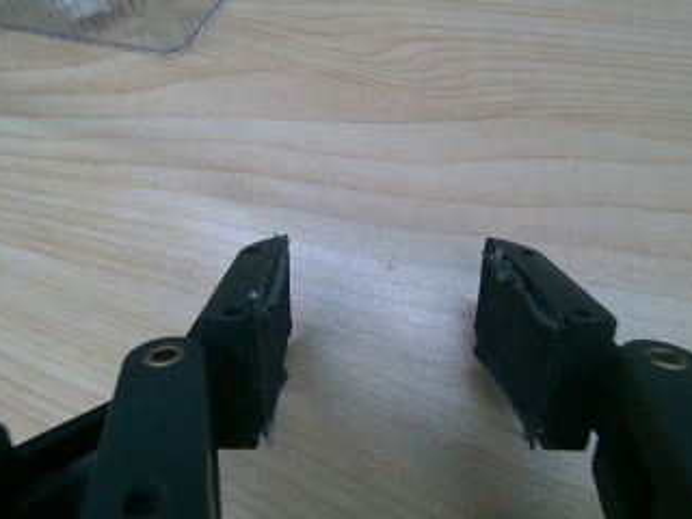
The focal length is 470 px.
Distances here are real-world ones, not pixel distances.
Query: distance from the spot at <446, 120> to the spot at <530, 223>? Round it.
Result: roughly 4 cm
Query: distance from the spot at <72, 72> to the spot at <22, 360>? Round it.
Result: roughly 11 cm
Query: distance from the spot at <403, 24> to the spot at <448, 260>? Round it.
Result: roughly 10 cm
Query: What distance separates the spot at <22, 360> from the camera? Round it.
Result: roughly 12 cm
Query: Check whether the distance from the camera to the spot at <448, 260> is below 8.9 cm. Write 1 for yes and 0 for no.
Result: 0
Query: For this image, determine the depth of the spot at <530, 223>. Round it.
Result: roughly 12 cm
